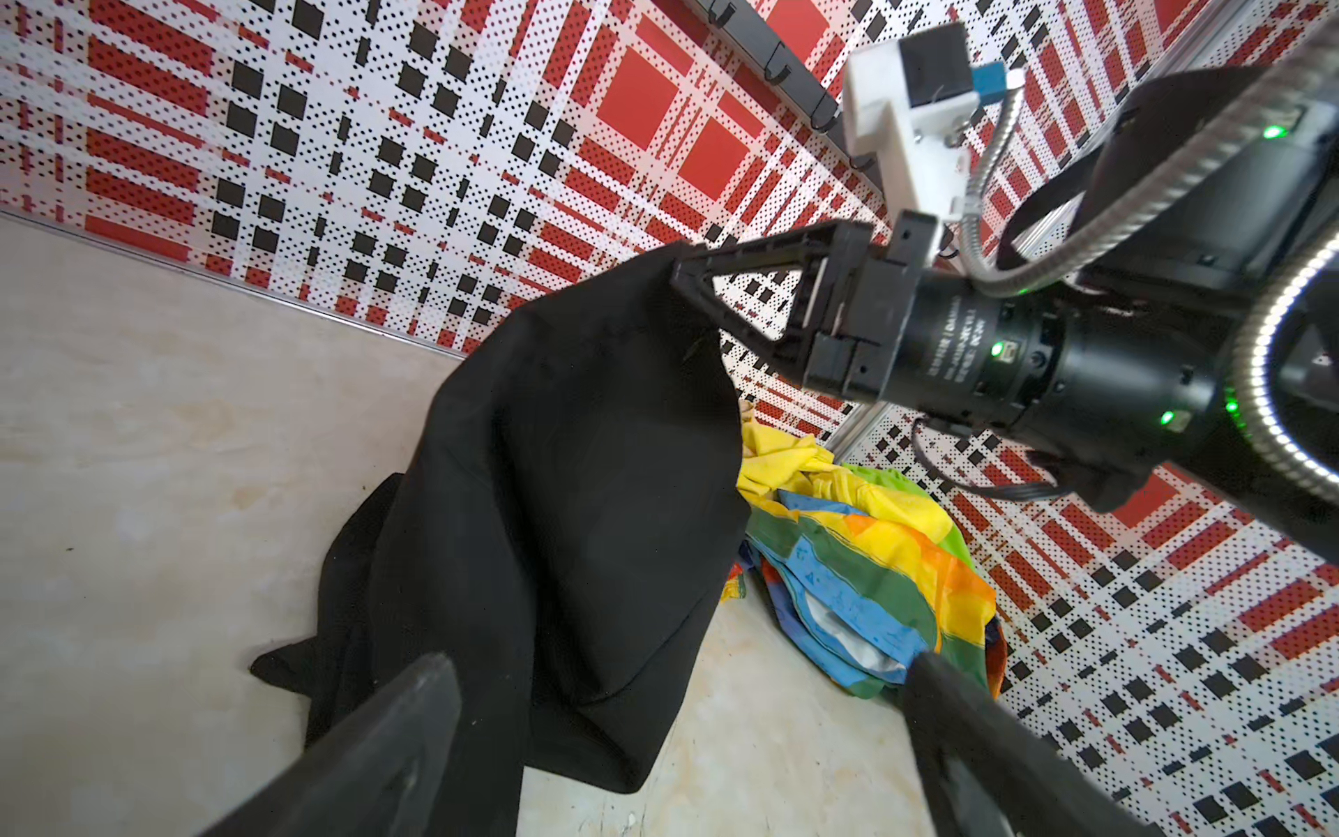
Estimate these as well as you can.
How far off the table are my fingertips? The tips are 0.254 m up.
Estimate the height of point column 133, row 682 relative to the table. It's 0.000 m up.
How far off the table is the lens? It's 0.330 m up.
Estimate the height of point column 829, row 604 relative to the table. Its height is 0.063 m.
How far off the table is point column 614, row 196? It's 0.237 m up.
